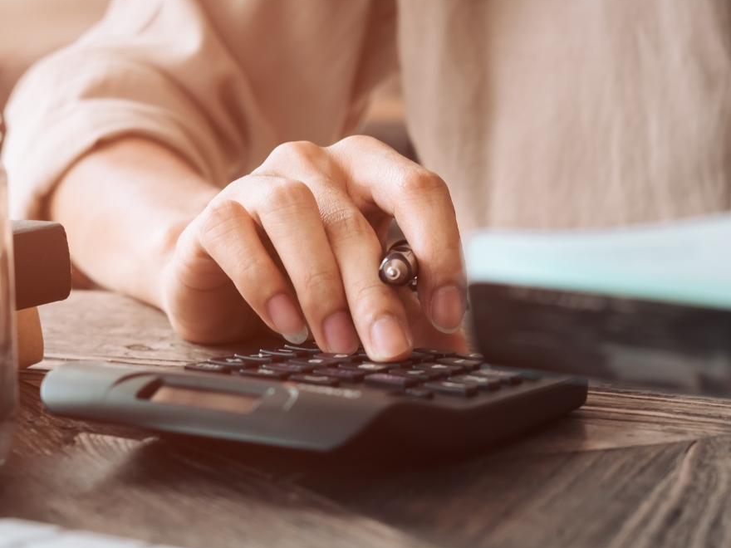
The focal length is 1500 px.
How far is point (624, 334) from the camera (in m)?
0.34
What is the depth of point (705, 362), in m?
0.33
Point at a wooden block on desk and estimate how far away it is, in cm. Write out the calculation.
Pixel: (41, 263)
Edges: (37, 220), (43, 303)
Size in the image = √((43 - 37)² + (303 - 220)²) = 83 px
Physical size ≈ 2.7 cm
Depth = focal length × physical size / size in the image = 1500 × 2.7 / 83 = 48.8 cm
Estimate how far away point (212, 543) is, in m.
0.34
